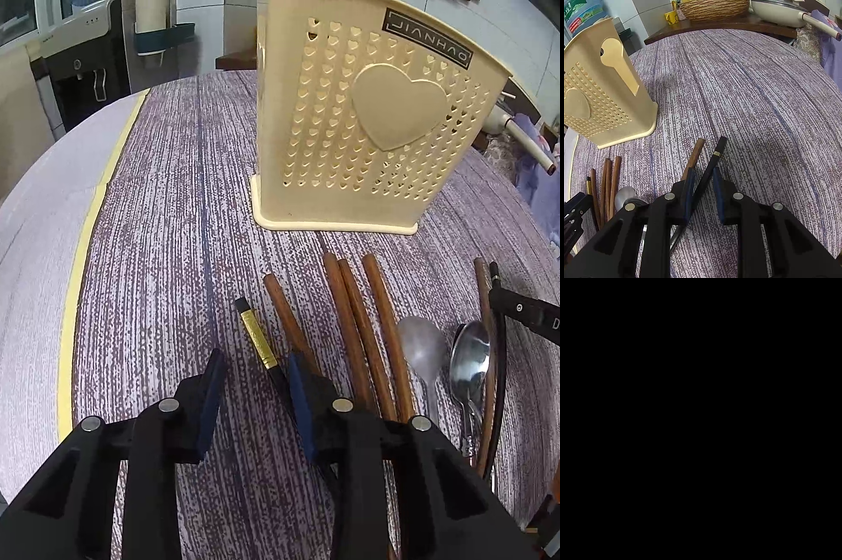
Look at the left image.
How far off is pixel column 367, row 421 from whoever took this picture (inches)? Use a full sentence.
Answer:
Pixel column 367, row 421 lies at roughly 2.6 in from the camera.
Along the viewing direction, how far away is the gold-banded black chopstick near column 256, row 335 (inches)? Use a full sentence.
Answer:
The camera is separated from the gold-banded black chopstick near column 256, row 335 by 5.2 in.
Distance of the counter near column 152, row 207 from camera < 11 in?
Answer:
yes
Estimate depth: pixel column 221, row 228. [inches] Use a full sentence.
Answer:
From the lens, pixel column 221, row 228 is about 6.7 in away.
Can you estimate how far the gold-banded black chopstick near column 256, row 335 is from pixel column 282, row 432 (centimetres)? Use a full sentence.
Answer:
As the crow flies, pixel column 282, row 432 to the gold-banded black chopstick near column 256, row 335 is 5.0 cm.
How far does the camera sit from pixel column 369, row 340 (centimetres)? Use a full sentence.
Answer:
The distance between the lens and pixel column 369, row 340 is 13.7 cm.
